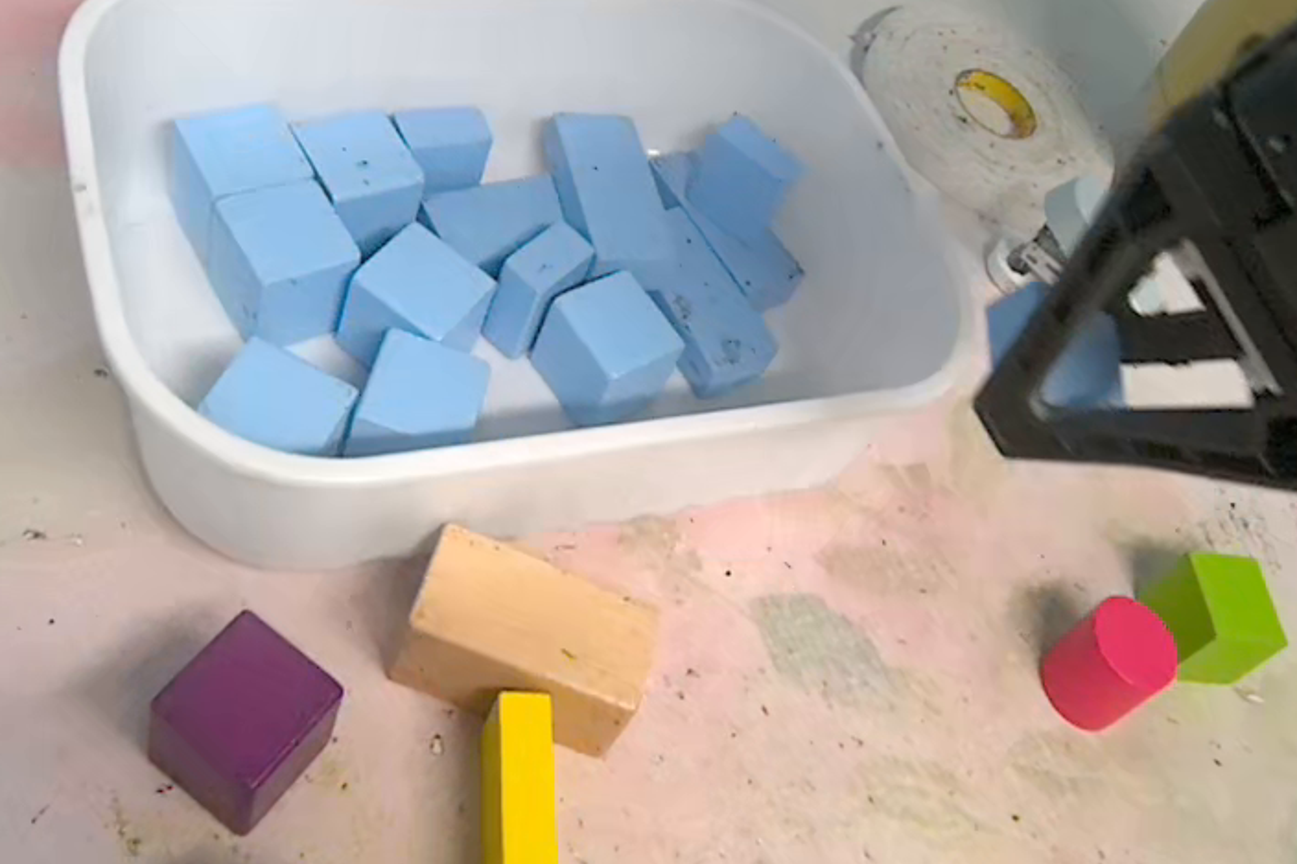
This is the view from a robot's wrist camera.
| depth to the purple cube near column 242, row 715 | 10.5 inches. |
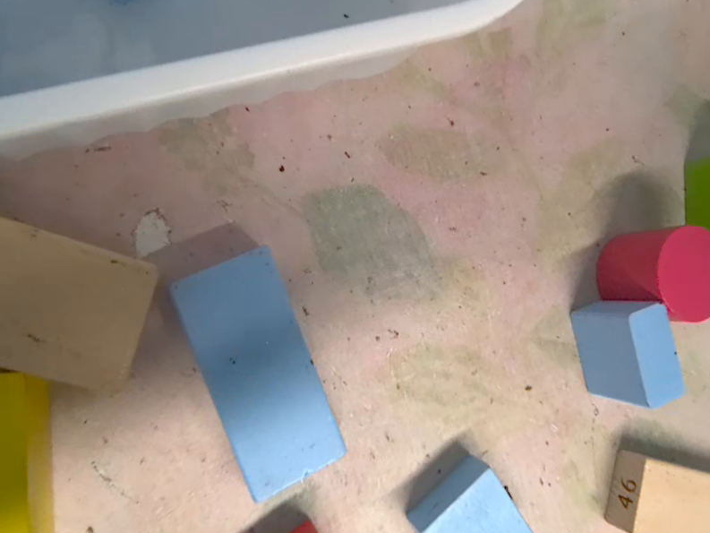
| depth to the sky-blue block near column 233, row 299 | 6.3 inches. |
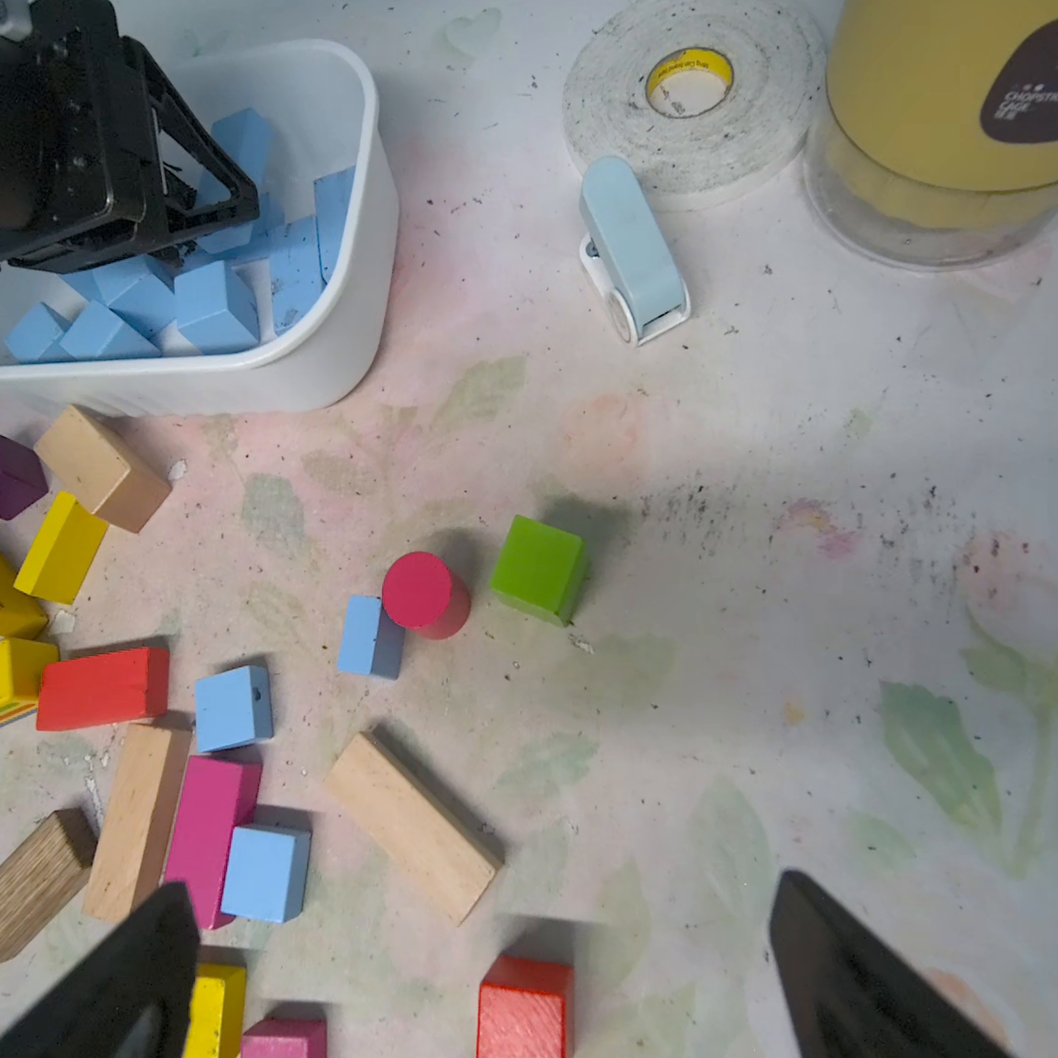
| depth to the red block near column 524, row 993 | 8.0 inches. |
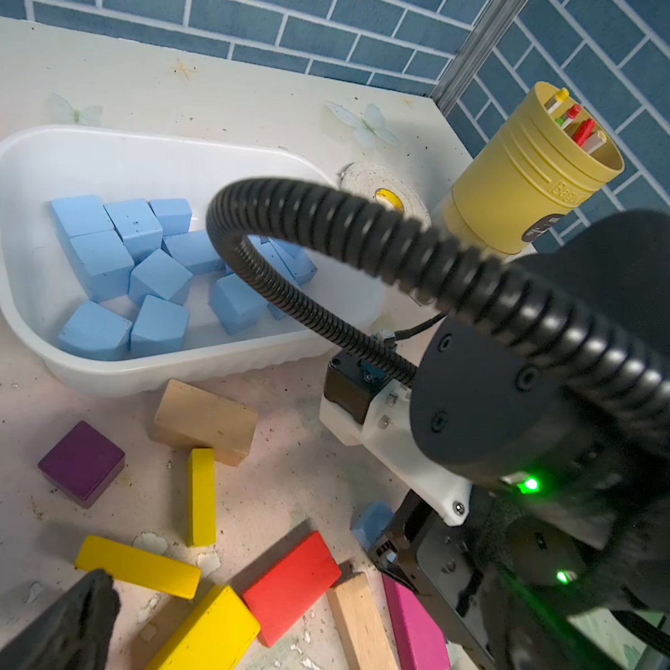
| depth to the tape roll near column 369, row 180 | 17.9 inches. |
